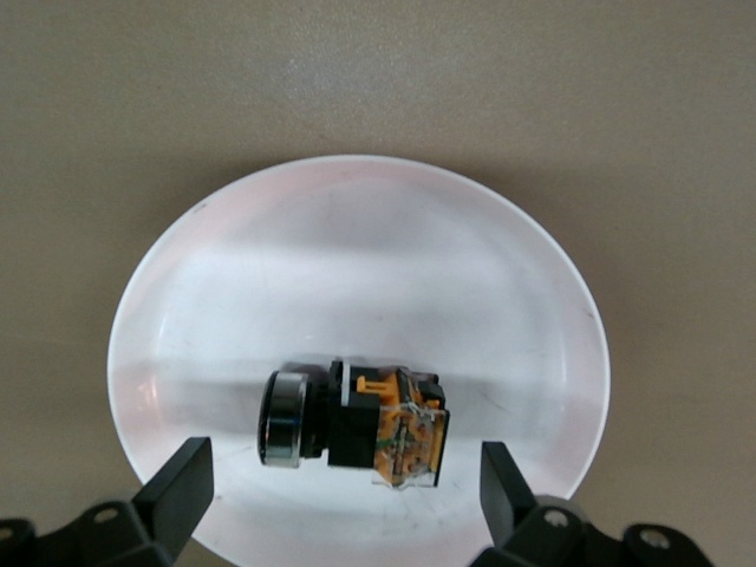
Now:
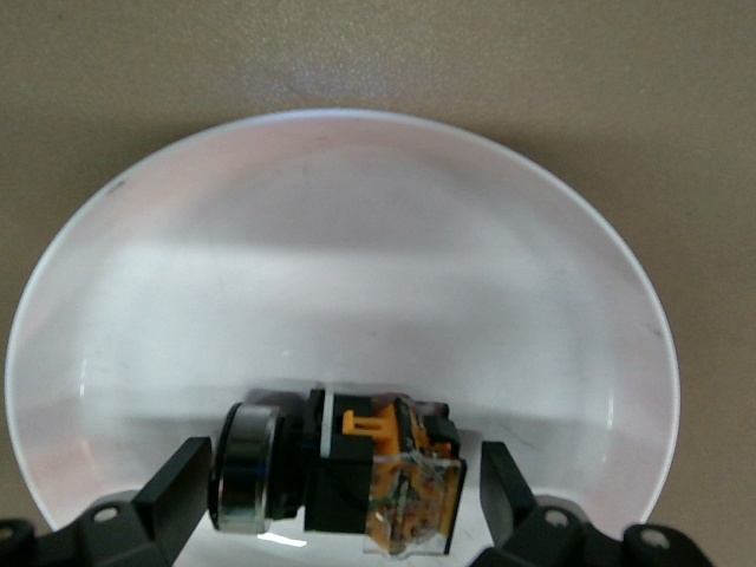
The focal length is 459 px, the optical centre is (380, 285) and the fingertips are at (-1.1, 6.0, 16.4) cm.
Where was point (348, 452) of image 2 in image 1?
[361, 403]
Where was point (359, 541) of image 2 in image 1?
[369, 475]
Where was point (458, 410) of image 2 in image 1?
[445, 378]
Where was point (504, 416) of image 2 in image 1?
[481, 383]
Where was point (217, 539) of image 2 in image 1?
[263, 473]
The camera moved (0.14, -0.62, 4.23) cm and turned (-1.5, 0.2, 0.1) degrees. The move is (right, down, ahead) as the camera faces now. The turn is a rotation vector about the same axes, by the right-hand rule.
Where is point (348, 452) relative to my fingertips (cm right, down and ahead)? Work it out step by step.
Match in image 1: (361, 403)
Lens distortion: small
Corrected for the turn = (361, 403) rotated by (1.5, -0.2, -0.1) degrees = (360, 390)
Parallax in y = 390 - 452 = -62 px
Pixels from centre = 390 - 285 = 105 px
Depth = (focal length * move down - pixels from centre * move ahead) / parallax = (459 * (-0.62) - 105 * 4.23) / (-62) = (-284.58 - 444.15) / (-62) = -728.73 / (-62) = 11.8 cm
Right of the camera = (x - centre x) * depth / focal length = (348 - 380) * 11.8 / 459 = -0.8 cm
Down from the camera = (y - centre y) * depth / focal length = (452 - 285) * 11.8 / 459 = 4.3 cm
Offset = (right, down, depth) - fingertips = (-0.8, 4.3, 11.8) - (-1.1, 6.0, 16.4) = (0.3, -1.7, -4.6) cm
Between the fingers? no
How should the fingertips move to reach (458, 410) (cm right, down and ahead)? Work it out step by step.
Match in image 1: (445, 378)
Lens distortion: small
Corrected for the turn = (445, 378) rotated by (1.5, -0.2, -0.1) degrees = (443, 365)
Parallax in y = 365 - 410 = -45 px
Pixels from centre = 365 - 285 = 80 px
Depth = (focal length * move down - pixels from centre * move ahead) / parallax = (459 * (-0.62) - 80 * 4.23) / (-45) = (-284.58 - 338.4) / (-45) = -622.98 / (-45) = 13.8 cm
Right of the camera = (x - centre x) * depth / focal length = (458 - 380) * 13.8 / 459 = 2.3 cm
Down from the camera = (y - centre y) * depth / focal length = (410 - 285) * 13.8 / 459 = 3.8 cm
Offset = (right, down, depth) - fingertips = (2.3, 3.8, 13.8) - (-1.1, 6.0, 16.4) = (3.4, -2.2, -2.6) cm
Between the fingers? no
